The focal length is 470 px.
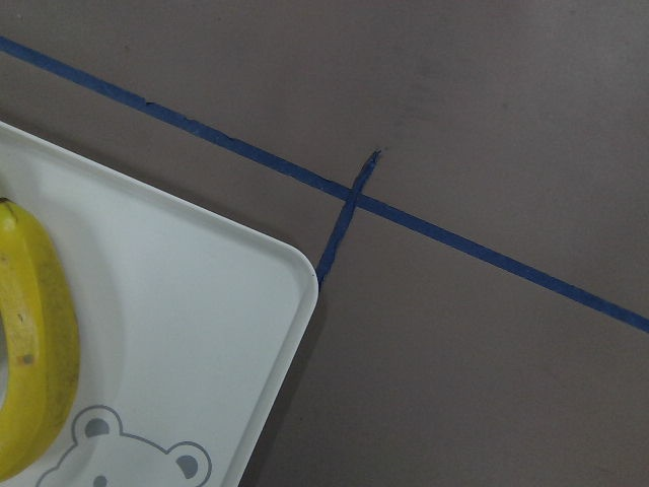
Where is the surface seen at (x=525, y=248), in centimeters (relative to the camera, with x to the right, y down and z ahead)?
(15.1, 0.1, 35.5)

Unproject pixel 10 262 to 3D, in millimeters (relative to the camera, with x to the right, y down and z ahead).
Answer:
(-202, 10, 302)

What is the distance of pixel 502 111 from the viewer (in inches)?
14.06

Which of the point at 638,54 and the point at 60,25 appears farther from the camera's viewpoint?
the point at 638,54

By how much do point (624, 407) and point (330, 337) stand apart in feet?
0.756

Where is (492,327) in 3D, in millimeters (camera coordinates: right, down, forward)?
(125, 60, 352)

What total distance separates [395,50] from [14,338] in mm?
330

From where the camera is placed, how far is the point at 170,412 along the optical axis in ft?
1.102

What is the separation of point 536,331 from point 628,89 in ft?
0.657

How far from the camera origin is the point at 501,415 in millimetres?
351

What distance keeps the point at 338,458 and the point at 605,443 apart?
203 millimetres

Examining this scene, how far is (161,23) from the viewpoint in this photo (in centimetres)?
34.4

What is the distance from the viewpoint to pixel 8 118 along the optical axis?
336 millimetres

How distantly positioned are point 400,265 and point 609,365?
178mm

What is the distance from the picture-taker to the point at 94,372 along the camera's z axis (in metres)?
0.336

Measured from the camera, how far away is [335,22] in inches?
13.83

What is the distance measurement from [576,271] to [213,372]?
11.04 inches

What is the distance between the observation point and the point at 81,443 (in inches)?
13.13

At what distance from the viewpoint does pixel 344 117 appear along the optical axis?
0.350m

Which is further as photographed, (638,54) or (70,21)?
(638,54)
